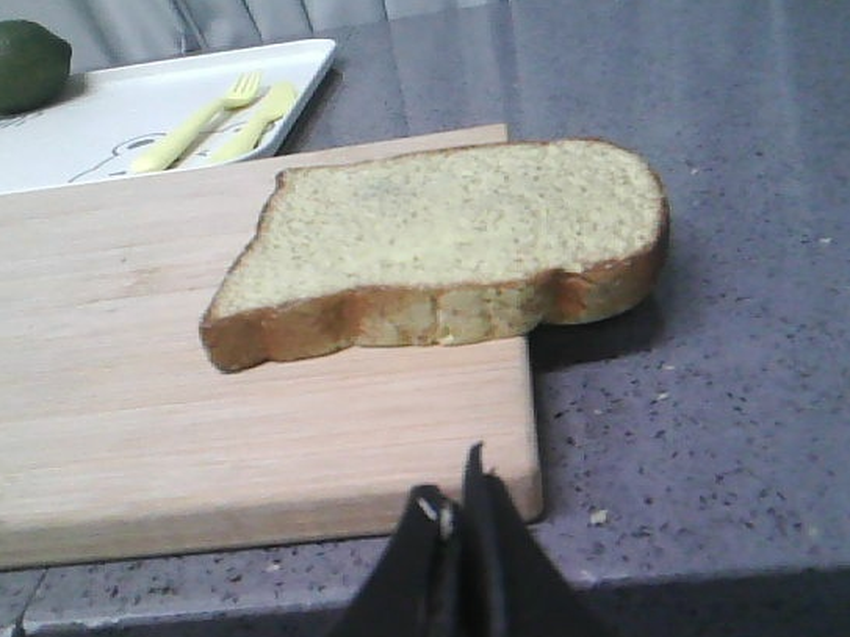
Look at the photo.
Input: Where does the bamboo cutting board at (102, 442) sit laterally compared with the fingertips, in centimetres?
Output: Maybe 9.8 centimetres left.
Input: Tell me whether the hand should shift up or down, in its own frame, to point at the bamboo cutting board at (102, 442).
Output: Move the gripper down.
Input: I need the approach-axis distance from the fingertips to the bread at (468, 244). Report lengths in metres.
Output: About 0.139 metres along the axis.
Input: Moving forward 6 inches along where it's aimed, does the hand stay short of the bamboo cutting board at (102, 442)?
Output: nope
